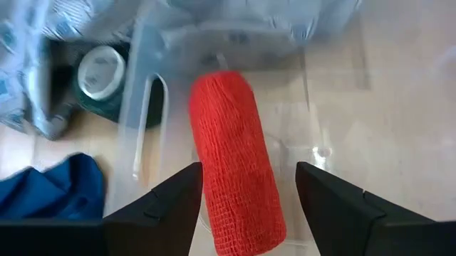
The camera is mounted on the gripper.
> what sideways move puts the gripper in line with the red roll at pixel 235,171?
7 mm left
> remaining TCP advance to the red roll at pixel 235,171?
Approximately 6 mm
